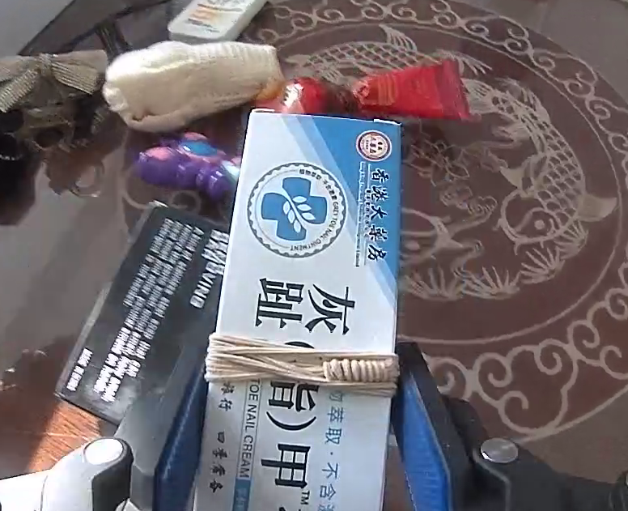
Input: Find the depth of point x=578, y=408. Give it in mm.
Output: ~210mm.
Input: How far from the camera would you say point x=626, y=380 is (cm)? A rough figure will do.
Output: ~21cm.
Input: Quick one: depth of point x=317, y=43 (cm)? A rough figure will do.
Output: ~33cm.
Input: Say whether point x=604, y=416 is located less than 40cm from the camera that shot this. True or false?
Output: True.
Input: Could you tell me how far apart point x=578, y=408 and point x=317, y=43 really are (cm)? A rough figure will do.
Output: ~28cm.
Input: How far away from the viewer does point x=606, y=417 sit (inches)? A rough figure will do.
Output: ~8in.
